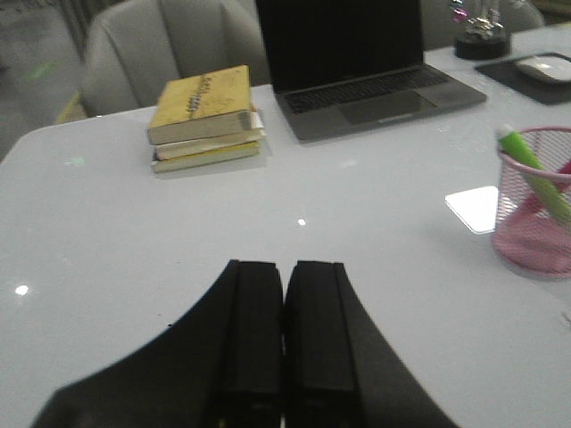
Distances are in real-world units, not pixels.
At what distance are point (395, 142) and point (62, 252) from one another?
1.455 ft

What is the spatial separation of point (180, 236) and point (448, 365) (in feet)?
0.99

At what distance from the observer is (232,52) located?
1121 millimetres

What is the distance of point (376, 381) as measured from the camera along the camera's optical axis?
7.4 centimetres

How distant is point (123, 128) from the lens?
0.80 m

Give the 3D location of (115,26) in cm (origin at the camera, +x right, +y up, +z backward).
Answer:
(-40.5, 39.8, -104.5)

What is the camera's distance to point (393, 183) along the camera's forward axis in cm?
52.3

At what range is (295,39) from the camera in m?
0.79

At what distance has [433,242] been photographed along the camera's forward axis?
0.42 metres

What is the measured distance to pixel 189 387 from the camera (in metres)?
0.07

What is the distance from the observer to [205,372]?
7.2 centimetres

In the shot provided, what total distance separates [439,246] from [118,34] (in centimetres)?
93.6

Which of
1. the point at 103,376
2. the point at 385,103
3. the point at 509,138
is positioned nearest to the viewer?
the point at 103,376

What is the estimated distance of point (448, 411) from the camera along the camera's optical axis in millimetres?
284

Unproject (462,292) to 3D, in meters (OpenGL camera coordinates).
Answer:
(0.147, -0.081, -0.366)

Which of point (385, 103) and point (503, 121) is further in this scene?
point (385, 103)

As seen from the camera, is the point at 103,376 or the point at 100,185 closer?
the point at 103,376

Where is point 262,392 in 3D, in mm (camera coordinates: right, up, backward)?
(-4, -33, -73)

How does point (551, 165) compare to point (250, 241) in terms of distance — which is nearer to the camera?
point (551, 165)

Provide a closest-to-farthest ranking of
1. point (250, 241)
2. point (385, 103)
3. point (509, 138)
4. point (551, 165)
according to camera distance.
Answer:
point (509, 138)
point (551, 165)
point (250, 241)
point (385, 103)

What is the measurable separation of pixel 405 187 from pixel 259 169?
0.20 metres

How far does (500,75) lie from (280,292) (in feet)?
2.61

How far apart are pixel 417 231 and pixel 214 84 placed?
43.6 cm
